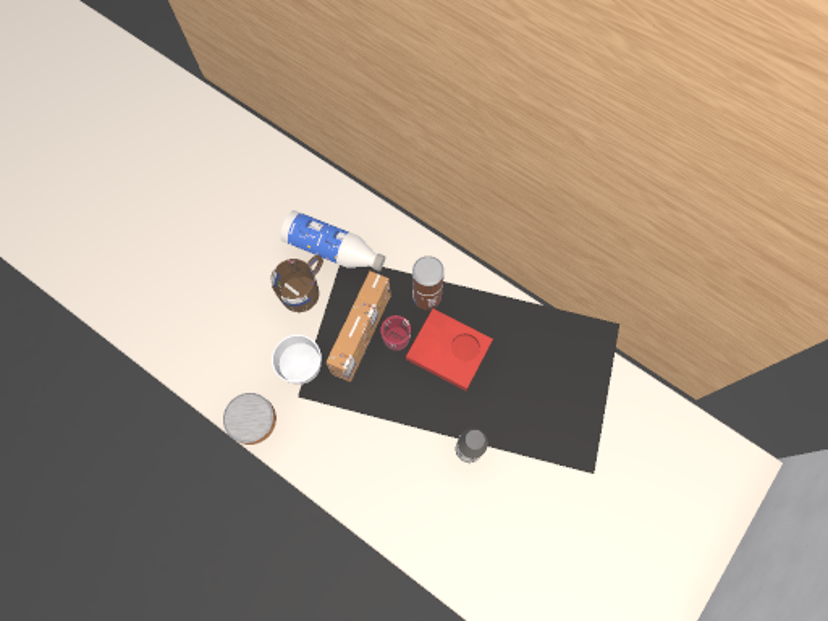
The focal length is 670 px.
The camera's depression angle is 72 deg.
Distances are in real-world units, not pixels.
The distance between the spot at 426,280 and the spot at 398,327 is 14.6 centimetres.
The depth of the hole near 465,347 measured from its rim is 1.3 centimetres.
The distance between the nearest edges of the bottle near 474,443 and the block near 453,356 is 7.6 centimetres.
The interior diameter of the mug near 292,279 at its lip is 7.3 centimetres.
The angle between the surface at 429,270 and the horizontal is 0 deg.
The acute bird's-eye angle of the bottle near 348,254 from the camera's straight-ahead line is 66 deg.
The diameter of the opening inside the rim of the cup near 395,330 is 4.5 centimetres.
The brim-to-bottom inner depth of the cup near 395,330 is 4.7 centimetres.
